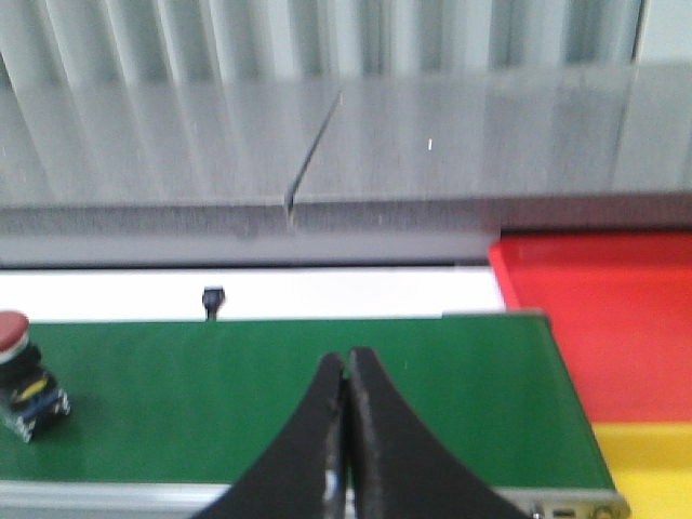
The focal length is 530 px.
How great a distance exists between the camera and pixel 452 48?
106.1 centimetres

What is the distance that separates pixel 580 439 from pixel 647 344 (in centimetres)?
20.5

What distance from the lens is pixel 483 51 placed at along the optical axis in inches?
40.87

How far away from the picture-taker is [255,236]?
579mm

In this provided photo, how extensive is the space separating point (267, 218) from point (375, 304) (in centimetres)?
14.5

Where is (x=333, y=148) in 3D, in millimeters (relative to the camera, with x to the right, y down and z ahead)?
(-12, -126, 681)

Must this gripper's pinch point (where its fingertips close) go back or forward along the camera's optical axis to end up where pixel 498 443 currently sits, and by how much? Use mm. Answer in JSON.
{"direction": "forward", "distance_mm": 186}

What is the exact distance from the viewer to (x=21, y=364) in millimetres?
315

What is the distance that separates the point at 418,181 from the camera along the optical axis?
22.42 inches

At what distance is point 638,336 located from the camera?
0.469 m

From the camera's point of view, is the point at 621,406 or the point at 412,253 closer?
the point at 621,406

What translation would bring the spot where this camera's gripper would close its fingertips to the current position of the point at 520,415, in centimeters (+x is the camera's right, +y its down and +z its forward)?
(10.3, 6.8, 20.2)

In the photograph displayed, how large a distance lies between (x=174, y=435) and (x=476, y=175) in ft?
1.299

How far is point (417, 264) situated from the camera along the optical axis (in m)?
0.597

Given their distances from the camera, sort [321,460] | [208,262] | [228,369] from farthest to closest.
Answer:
[208,262], [228,369], [321,460]

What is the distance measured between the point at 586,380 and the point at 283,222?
12.55 inches

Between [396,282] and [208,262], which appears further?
[208,262]

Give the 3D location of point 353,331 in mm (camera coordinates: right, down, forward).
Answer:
(8, 63, 394)

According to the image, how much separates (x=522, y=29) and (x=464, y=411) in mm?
942

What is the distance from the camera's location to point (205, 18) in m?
1.083

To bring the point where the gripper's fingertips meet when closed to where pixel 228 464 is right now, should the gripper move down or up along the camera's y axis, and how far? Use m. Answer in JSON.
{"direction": "down", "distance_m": 0.091}

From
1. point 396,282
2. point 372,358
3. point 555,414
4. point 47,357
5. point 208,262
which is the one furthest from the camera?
point 208,262

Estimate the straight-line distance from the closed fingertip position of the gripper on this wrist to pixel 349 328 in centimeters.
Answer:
28.1

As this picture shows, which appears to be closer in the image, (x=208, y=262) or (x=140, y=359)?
(x=140, y=359)

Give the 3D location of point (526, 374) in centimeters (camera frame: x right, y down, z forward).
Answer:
(11.9, 8.3, 34.6)

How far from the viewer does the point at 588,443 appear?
29.8 cm

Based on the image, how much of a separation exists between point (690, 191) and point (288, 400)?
1.387 ft
